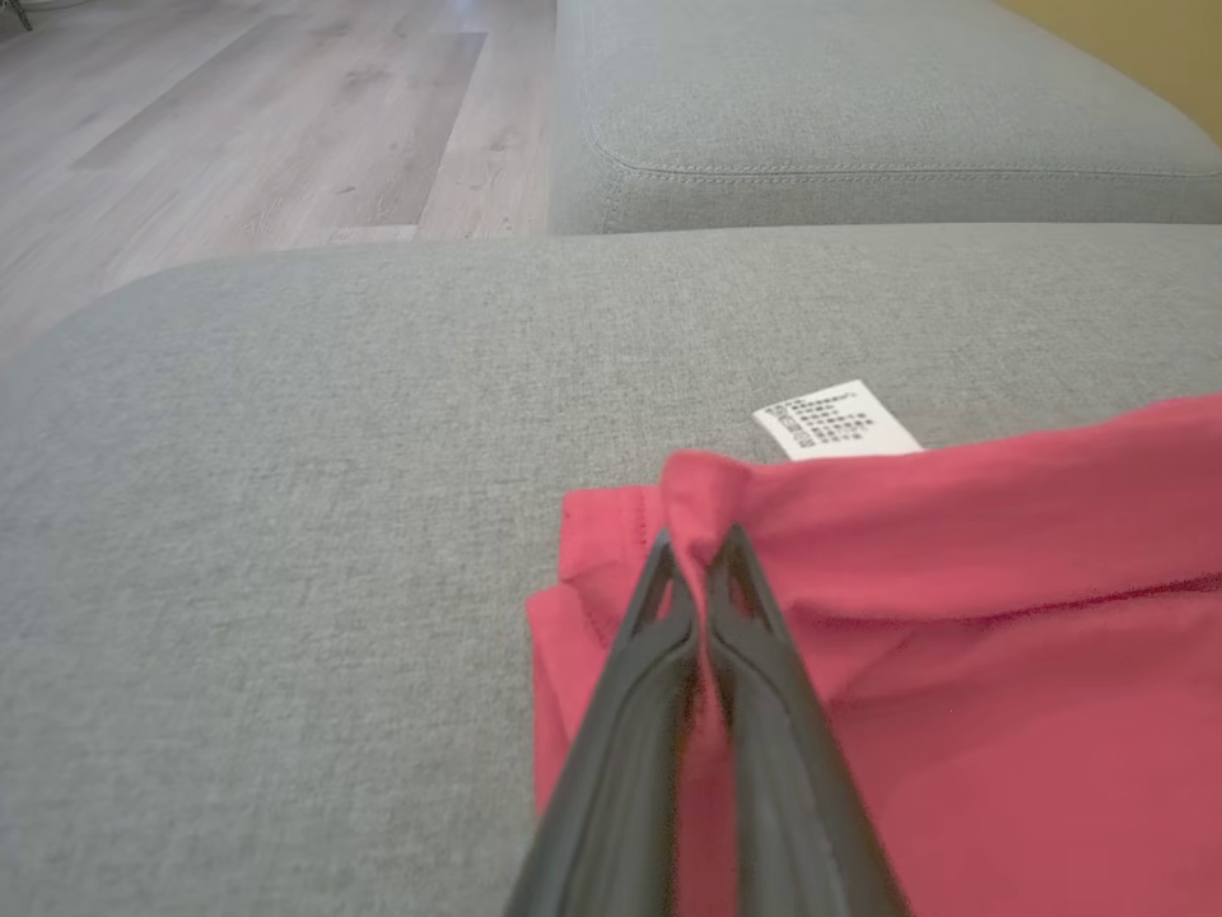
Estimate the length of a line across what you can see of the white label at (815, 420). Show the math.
Physical span ≈ 4.0 cm
Edge pixels: (758, 425), (893, 415)
Apparent span = √((893 - 758)² + (425 - 415)²) = 135 px
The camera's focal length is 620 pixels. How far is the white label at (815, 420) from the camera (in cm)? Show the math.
Distance = focal length × physical span / apparent span = 620 × 4.0 / 135 = 18.4 cm
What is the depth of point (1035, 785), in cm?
11.9
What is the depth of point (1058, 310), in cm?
22.8
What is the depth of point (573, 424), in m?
0.181
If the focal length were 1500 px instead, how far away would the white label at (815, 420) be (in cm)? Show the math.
Distance = focal length × physical span / apparent span = 1500 × 4.0 / 135 = 44.4 cm
